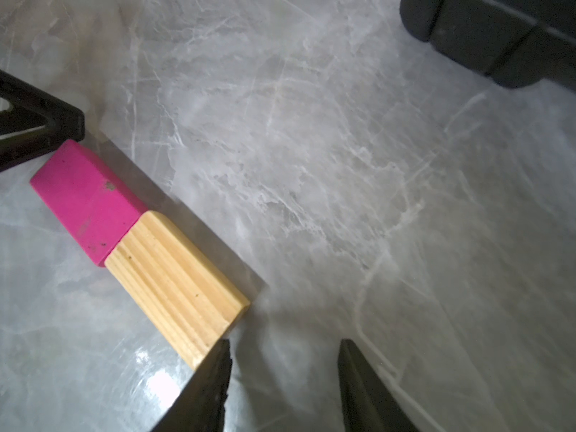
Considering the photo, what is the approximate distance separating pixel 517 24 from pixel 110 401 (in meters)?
0.215

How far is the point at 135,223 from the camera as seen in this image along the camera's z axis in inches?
4.17

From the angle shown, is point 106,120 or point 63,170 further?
point 106,120

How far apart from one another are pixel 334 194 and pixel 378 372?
7.1 cm

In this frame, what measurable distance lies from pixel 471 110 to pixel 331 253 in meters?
0.092

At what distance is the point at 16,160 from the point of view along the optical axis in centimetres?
10.5

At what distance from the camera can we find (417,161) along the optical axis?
113 millimetres

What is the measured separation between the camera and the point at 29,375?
0.112 meters

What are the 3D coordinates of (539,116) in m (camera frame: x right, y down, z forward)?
(0.114, -0.042, 0.112)

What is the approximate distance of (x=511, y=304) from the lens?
9.7cm

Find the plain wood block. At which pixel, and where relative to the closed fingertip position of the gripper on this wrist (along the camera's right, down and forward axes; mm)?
[172, 280], offset (-46, -26, 4)

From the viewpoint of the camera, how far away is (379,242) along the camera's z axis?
107mm

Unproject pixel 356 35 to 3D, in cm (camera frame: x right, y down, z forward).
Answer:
(3.7, -9.1, 13.2)

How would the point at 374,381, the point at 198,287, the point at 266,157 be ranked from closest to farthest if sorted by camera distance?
1. the point at 374,381
2. the point at 198,287
3. the point at 266,157

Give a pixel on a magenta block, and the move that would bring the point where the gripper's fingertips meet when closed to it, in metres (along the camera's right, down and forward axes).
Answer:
[87, 198], offset (-0.092, -0.058, 0.016)

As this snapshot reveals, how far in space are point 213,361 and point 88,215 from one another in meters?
0.086

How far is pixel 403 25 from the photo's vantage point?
13.0 centimetres

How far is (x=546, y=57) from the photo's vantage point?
9.2cm

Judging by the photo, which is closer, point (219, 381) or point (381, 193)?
point (219, 381)
